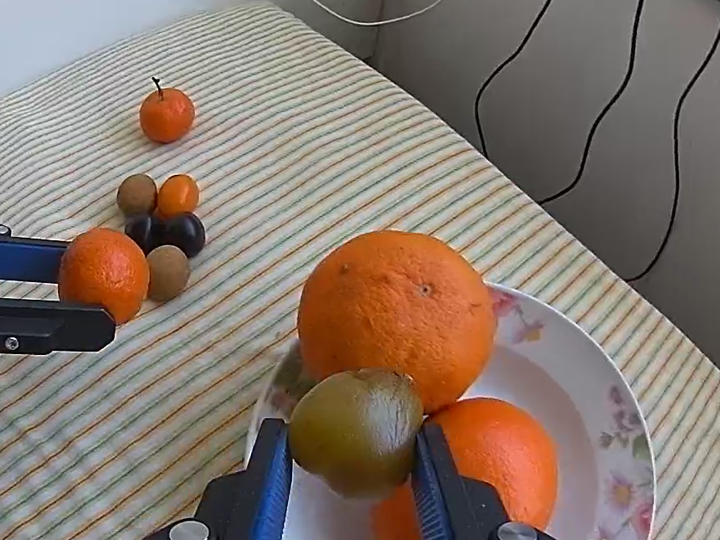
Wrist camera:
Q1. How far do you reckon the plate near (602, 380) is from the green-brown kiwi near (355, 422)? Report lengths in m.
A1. 0.164 m

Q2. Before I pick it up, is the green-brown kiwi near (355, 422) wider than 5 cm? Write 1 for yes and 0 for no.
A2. 0

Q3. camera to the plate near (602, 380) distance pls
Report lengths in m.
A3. 0.222 m

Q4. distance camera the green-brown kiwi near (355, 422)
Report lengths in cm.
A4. 11.1 cm

